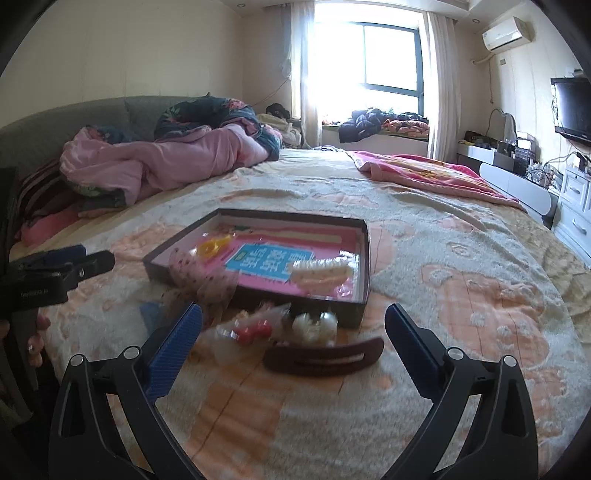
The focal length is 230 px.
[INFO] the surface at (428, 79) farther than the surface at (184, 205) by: 1.462 metres
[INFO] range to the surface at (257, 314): 0.191 metres
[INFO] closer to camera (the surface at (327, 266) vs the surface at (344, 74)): the surface at (327, 266)
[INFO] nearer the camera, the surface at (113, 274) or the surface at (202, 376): the surface at (202, 376)
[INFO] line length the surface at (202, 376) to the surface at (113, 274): 0.271 metres
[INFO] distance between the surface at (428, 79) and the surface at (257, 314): 3.486 metres
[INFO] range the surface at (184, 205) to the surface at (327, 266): 0.501 metres
